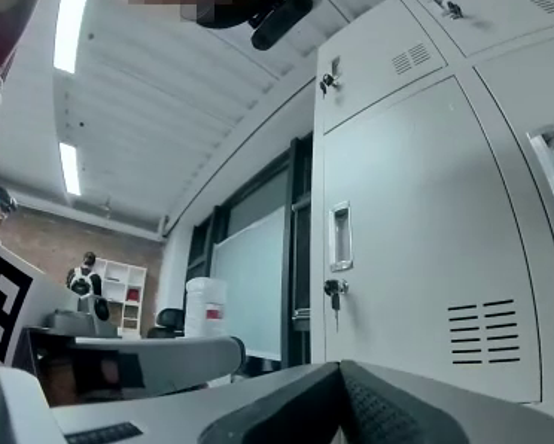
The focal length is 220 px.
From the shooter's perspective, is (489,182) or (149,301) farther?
(149,301)

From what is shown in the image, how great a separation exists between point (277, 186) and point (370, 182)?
6.617 ft

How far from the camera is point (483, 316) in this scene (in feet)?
0.462

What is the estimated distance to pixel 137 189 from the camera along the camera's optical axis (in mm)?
3424

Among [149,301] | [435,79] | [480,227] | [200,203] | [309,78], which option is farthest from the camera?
[149,301]

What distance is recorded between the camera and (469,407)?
0.130 feet

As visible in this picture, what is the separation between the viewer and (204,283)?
1493mm

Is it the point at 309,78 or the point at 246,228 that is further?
the point at 246,228

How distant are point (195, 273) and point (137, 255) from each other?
5.143 feet

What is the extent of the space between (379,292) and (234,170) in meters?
2.560

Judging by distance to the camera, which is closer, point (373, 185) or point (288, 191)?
point (373, 185)

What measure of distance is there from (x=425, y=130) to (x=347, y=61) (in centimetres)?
34.9

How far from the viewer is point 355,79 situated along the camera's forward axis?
0.429m

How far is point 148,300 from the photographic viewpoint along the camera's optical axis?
12.653 feet

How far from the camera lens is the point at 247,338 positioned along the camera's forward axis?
1890mm

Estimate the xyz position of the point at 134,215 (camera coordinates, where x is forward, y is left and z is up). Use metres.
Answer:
(4.146, 2.663, 0.169)

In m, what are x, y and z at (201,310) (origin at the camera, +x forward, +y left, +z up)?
(1.404, 0.500, -0.549)

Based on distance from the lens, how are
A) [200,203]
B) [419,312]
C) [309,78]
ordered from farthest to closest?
1. [200,203]
2. [309,78]
3. [419,312]

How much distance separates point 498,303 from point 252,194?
8.895ft

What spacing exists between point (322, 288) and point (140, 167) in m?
3.354

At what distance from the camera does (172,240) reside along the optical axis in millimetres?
3945

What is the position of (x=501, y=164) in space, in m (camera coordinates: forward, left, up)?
(0.164, -0.232, 0.072)

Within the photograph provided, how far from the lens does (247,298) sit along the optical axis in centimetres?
205.7
